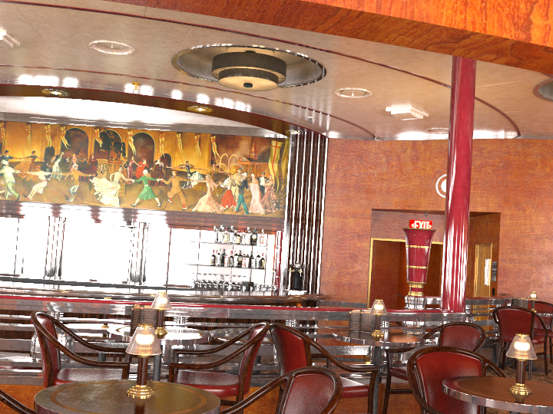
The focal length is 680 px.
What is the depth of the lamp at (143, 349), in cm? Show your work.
Endpoints: (143, 324), (143, 399)
True size: about 27.3 cm
Apparent size = 399 - 324 = 75 px
Depth = focal length * true size / apparent size = 680 * 27.3 / 75 = 247.5 cm
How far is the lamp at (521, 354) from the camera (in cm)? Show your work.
Endpoints: (520, 333), (524, 396)
True size: about 27.9 cm
Apparent size = sqrt((524 - 520)^2 + (396 - 333)^2) = 63 px
Depth = focal length * true size / apparent size = 680 * 27.9 / 63 = 301.1 cm
